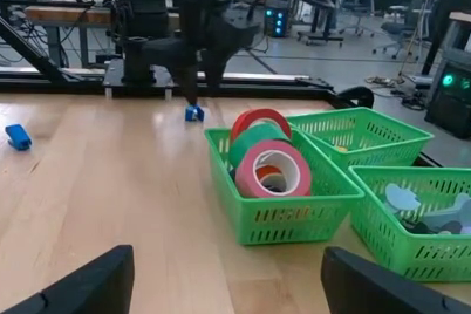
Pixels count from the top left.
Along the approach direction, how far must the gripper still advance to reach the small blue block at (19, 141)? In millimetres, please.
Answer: 371 millimetres
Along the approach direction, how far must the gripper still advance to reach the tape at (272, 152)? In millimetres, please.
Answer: 236 millimetres
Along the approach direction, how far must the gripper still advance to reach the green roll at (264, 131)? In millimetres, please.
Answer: 271 millimetres
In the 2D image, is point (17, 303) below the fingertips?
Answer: yes
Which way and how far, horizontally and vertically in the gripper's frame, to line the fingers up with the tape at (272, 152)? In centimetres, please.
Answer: right: 5.5 centimetres and down: 2.3 centimetres
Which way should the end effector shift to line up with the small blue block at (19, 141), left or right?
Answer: left
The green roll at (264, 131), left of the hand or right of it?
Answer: right
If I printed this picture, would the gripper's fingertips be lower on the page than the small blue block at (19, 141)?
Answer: yes
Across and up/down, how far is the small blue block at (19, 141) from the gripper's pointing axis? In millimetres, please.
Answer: left: 234 millimetres and down: 40 millimetres
